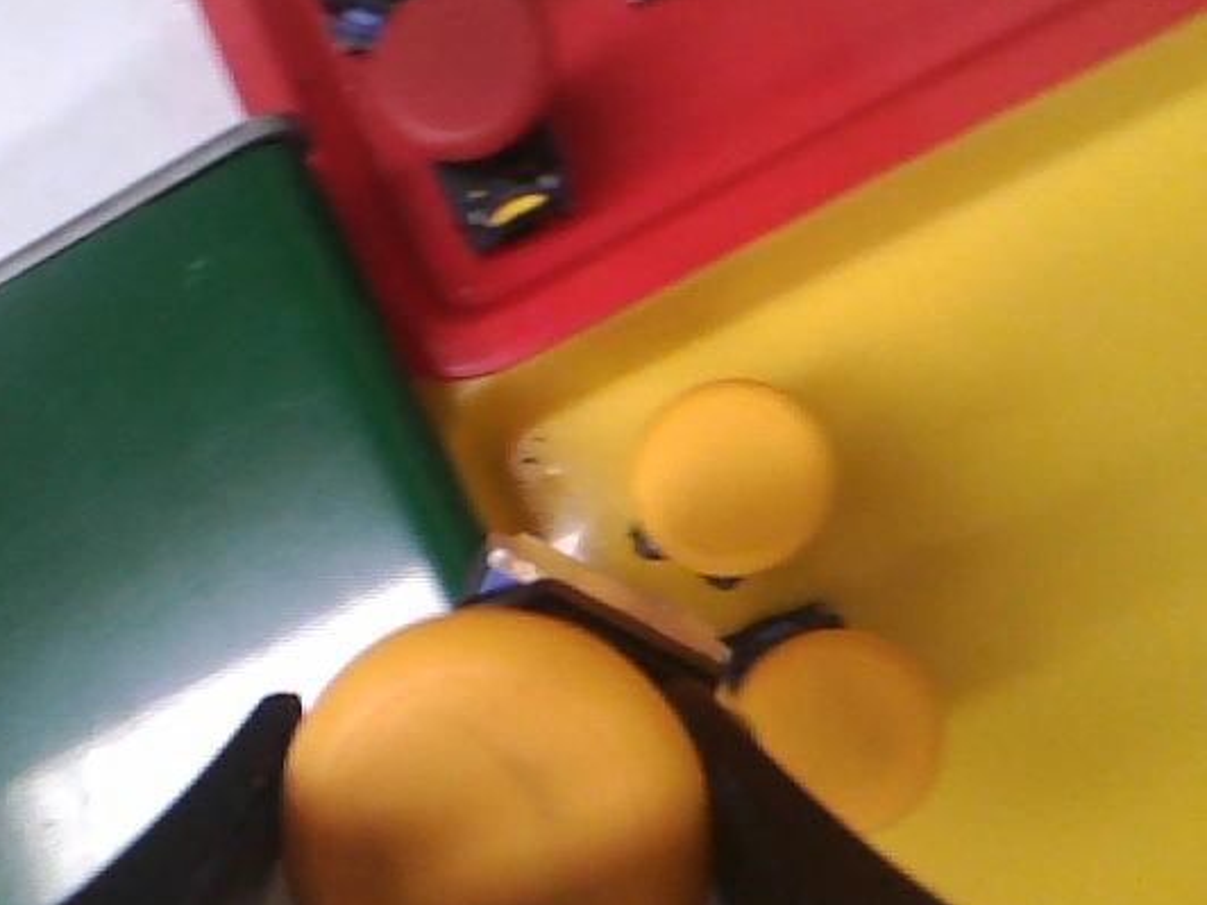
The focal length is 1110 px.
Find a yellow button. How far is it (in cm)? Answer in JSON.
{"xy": [498, 797], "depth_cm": 9.2}
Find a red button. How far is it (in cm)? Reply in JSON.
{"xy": [463, 78], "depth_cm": 22.7}
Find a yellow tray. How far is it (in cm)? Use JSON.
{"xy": [988, 316], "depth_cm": 28.5}
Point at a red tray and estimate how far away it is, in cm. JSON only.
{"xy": [720, 105], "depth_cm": 29.6}
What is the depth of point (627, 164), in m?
0.30
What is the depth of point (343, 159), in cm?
29.1
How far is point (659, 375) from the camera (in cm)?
29.3
